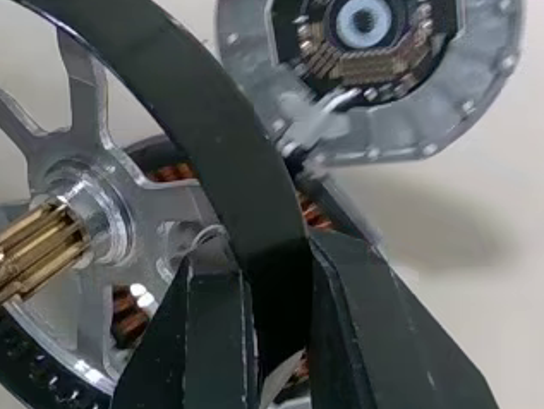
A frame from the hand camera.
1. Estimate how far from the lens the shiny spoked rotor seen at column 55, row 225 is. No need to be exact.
11 centimetres
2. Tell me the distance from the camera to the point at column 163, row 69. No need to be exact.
8 centimetres
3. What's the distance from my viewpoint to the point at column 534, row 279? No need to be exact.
24 centimetres
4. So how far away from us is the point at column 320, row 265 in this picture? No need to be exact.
8 centimetres
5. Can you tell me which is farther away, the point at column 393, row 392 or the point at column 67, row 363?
The point at column 67, row 363
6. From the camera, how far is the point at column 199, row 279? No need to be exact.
8 centimetres
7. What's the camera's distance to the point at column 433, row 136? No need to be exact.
21 centimetres
